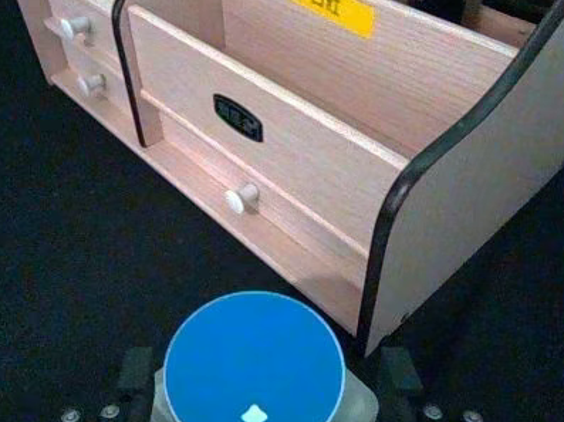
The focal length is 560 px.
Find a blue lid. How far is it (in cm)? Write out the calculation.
Location: (255, 364)
Endpoints: (164, 375), (344, 375)
Size in the image = 344 − 164 = 180 px
Real size ≈ 5.2 cm
Distance = focal length × real size / size in the image = 560 × 5.2 / 180 = 16.2 cm
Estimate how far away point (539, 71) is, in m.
0.185
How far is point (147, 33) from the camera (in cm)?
25.5
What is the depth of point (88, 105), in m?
0.348
